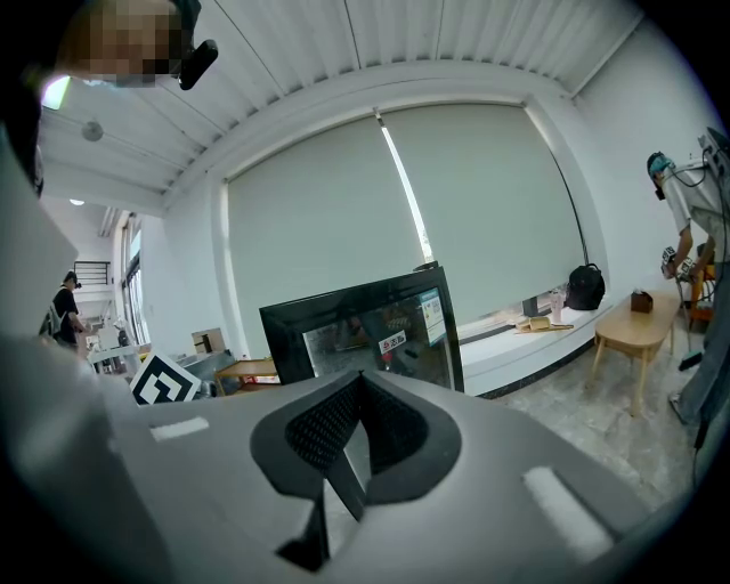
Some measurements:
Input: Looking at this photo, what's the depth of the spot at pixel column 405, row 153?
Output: About 123.5 cm
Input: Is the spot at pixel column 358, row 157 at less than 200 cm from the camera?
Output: Yep
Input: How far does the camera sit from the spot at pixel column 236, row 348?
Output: About 140.4 cm
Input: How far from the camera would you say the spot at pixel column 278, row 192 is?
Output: About 142.5 cm
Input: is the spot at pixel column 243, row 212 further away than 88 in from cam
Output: Nope
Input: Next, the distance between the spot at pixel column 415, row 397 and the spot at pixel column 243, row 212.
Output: About 208.3 cm
